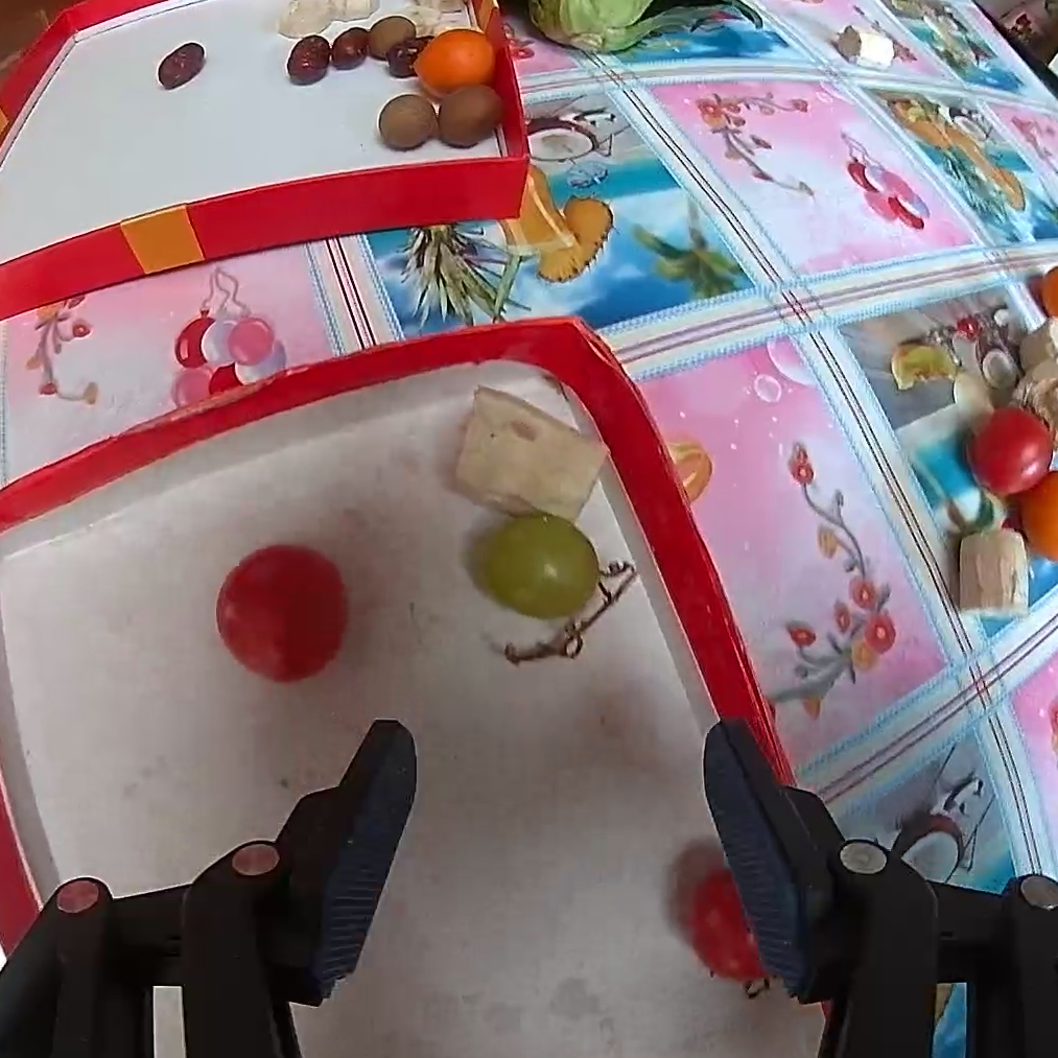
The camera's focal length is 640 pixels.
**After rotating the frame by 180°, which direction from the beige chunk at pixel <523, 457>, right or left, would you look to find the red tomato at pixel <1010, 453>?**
Left.

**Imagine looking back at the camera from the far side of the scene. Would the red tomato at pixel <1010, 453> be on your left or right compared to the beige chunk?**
Left.

